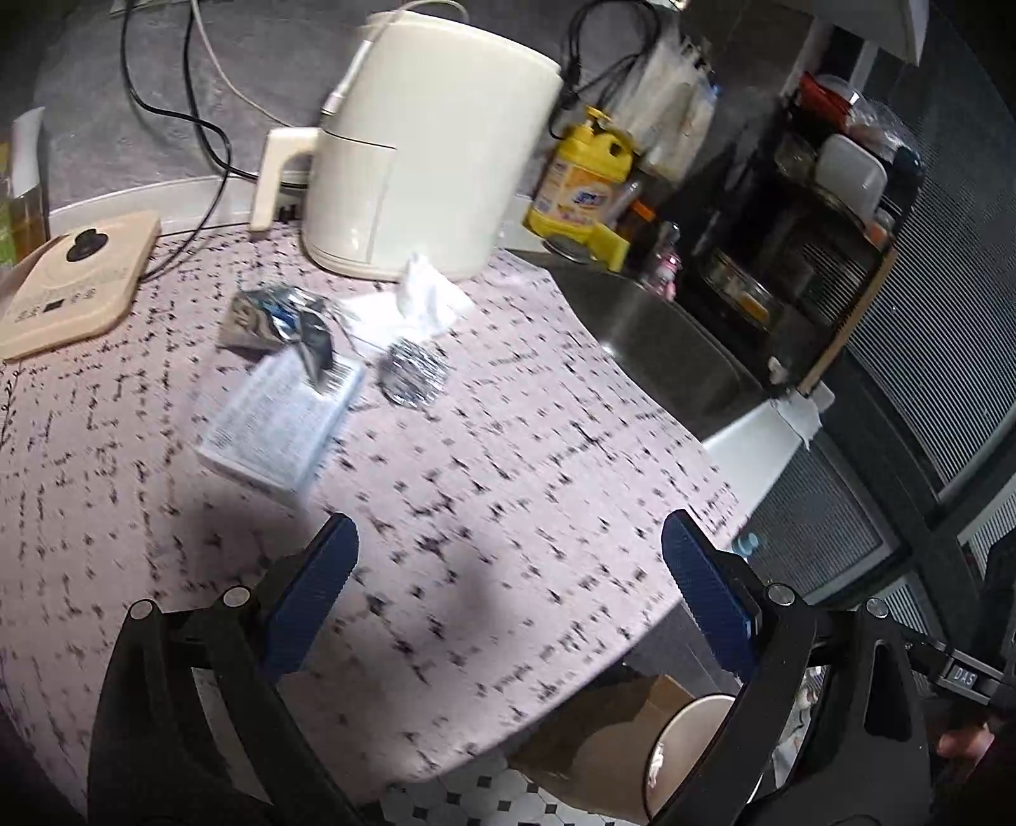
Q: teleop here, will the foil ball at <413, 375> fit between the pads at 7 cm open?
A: Yep.
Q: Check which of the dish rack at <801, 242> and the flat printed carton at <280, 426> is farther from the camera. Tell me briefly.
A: The dish rack, I'd say.
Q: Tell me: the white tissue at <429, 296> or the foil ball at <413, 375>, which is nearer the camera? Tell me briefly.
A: The foil ball sits closer.
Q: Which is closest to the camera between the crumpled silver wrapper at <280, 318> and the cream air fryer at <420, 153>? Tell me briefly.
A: The crumpled silver wrapper is in front.
